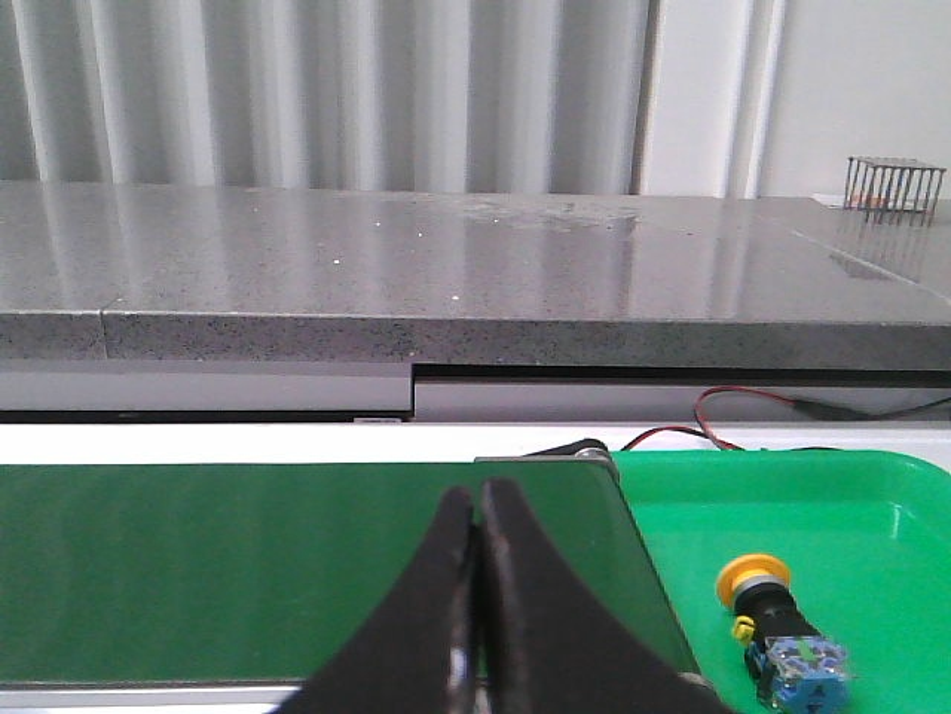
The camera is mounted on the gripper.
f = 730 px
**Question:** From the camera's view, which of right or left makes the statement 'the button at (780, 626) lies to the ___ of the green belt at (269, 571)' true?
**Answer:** right

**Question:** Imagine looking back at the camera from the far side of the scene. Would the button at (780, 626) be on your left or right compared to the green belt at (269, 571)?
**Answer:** left

